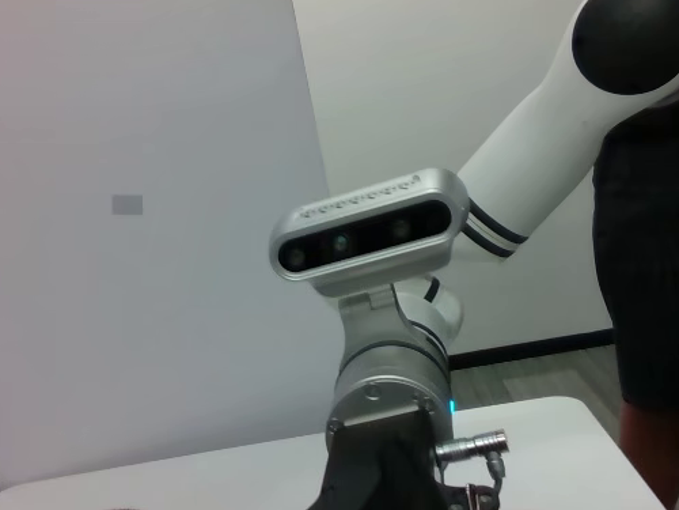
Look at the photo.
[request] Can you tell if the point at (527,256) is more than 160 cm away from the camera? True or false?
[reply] true
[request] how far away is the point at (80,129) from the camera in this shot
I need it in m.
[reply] It's 0.800 m away.
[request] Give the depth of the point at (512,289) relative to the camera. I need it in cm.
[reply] The camera is 298.8 cm from the point at (512,289).
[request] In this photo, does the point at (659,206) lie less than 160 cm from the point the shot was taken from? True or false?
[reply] true
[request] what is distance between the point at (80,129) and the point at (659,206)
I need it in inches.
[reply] Roughly 31.9 in in a straight line.
